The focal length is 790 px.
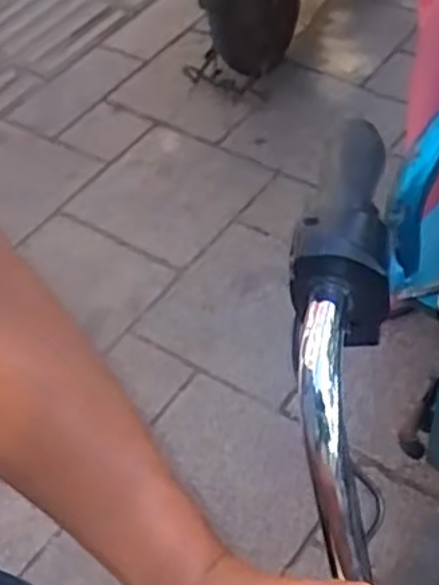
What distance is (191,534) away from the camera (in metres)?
0.364

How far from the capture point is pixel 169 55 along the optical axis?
89.37 inches

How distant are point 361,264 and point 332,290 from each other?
21 mm

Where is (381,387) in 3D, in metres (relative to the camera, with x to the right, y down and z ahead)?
(0.344, 0.202, 1.626)

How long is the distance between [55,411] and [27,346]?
0.033 m

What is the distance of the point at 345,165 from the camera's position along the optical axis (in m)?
0.489

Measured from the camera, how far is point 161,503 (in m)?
0.370

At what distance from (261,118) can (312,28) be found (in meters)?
0.425

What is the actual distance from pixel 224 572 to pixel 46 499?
0.316 ft

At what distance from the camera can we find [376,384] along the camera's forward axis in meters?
1.648

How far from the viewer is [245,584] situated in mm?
346

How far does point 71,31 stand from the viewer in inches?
101.94

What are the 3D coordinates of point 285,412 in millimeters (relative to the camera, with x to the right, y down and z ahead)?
(137, 251, 1600)

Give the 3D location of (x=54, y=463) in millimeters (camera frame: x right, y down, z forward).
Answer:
(-79, 84, 381)

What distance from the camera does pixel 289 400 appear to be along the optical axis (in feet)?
5.293

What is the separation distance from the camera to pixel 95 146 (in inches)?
84.30
